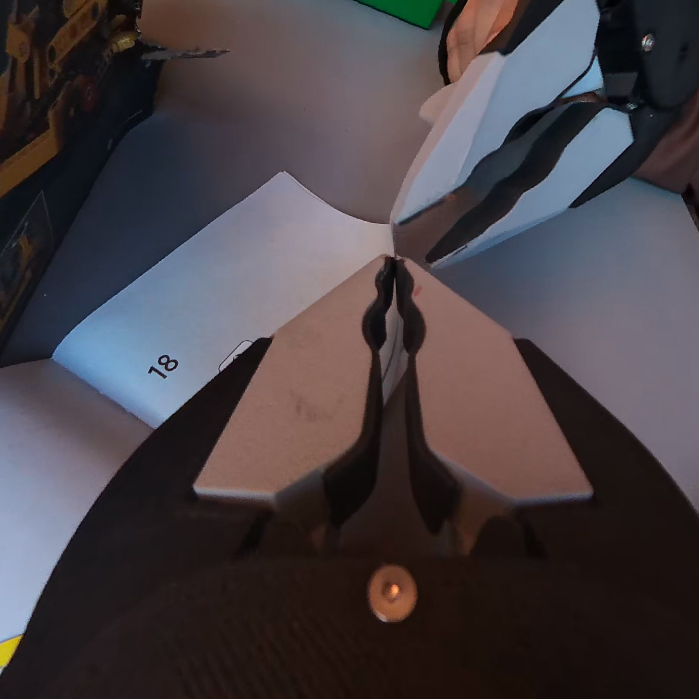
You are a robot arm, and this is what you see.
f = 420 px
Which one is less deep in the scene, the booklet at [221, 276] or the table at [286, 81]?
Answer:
The booklet sits closer.
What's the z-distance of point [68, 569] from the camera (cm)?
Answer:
Looks like 6.4 cm.
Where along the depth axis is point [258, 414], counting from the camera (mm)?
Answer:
Looks like 82 mm.
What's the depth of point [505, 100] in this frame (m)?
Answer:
It's about 0.127 m away.
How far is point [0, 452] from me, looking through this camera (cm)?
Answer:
It's about 11.7 cm away.
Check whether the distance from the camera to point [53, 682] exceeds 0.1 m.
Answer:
no
